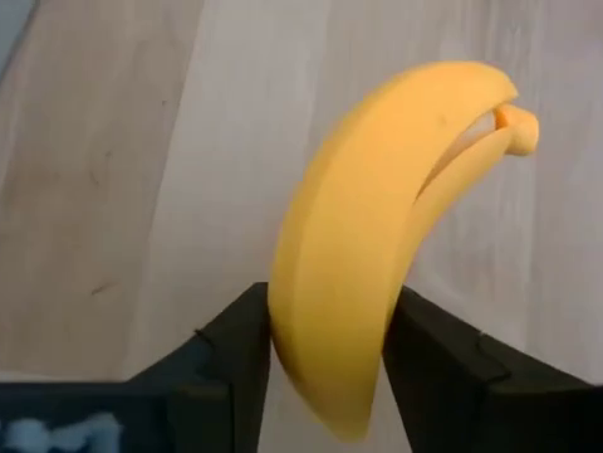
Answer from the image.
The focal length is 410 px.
1. Operator question: how far should I jog the arm left/right and up/down to center on the banana located at (390, 171)? Report lengths in cm. No need to be exact. Format: JSON Count right and down as positive.
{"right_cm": 1, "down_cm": -4}
2. What depth would a depth sensor at the camera report for the banana located at (390, 171)? Report lengths in cm. No need to be exact. Format: JSON
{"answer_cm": 8}
